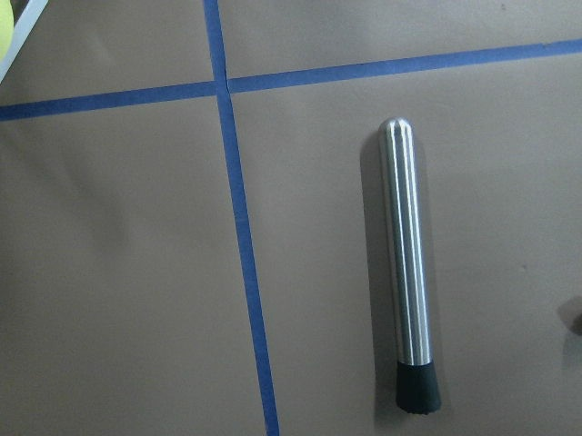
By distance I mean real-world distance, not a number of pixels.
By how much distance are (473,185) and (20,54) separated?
32.7 cm

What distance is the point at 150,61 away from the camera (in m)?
0.29

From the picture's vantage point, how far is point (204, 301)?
0.30 m

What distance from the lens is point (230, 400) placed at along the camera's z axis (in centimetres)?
31.4

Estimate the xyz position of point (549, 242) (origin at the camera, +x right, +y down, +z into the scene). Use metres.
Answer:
(0.196, 0.016, 0.320)

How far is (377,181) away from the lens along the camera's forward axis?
306 millimetres

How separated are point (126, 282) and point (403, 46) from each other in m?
0.26

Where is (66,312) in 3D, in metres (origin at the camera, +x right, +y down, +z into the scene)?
(-0.159, 0.065, 0.298)

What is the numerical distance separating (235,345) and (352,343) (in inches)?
3.43

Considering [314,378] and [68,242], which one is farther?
[314,378]

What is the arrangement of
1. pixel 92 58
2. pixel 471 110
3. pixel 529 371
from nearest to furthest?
1. pixel 92 58
2. pixel 471 110
3. pixel 529 371

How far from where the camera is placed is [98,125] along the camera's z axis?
28.8cm

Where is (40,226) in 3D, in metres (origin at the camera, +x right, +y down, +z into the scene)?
(-0.173, 0.004, 0.291)

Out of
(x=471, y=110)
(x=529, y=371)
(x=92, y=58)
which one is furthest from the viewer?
(x=529, y=371)

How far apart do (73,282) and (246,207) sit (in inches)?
5.21

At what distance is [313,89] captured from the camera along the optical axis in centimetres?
29.6

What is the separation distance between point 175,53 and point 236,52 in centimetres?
4.2

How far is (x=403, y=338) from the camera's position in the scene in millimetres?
301

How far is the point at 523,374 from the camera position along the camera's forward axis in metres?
0.33

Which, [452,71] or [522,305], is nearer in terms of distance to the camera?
[452,71]

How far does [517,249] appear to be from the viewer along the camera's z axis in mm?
319

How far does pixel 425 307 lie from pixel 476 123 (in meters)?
0.14
